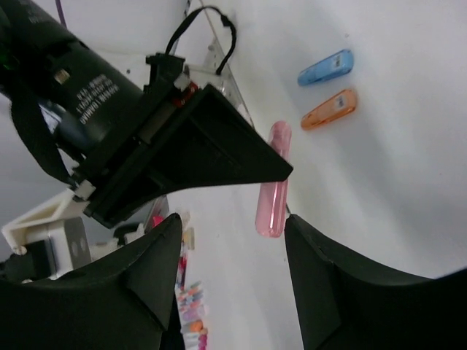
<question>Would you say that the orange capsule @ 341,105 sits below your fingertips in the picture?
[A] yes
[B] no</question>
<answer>[B]</answer>
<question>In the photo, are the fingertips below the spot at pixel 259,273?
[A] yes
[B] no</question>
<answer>[B]</answer>
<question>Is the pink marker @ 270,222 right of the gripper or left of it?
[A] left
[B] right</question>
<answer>[B]</answer>
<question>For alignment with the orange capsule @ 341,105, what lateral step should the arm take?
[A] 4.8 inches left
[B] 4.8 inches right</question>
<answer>[B]</answer>
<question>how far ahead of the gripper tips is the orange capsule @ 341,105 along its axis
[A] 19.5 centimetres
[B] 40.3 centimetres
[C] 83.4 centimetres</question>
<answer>[A]</answer>
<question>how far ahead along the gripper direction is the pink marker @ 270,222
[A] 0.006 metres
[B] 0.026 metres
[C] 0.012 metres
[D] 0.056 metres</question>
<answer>[B]</answer>
